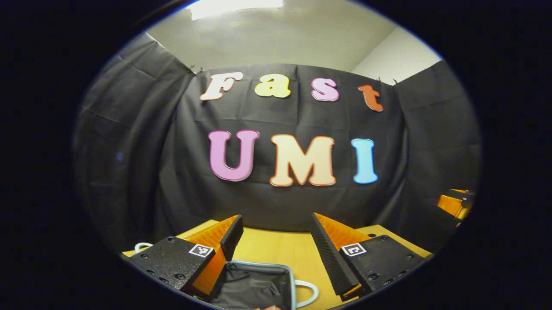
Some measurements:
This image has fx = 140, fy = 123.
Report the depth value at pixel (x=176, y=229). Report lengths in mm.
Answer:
673 mm.
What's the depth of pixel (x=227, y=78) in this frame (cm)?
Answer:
88 cm.
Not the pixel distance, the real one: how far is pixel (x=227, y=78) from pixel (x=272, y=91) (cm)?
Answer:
42 cm.
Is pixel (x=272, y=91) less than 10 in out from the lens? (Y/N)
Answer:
N.
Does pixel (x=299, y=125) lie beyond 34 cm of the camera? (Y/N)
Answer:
Y.
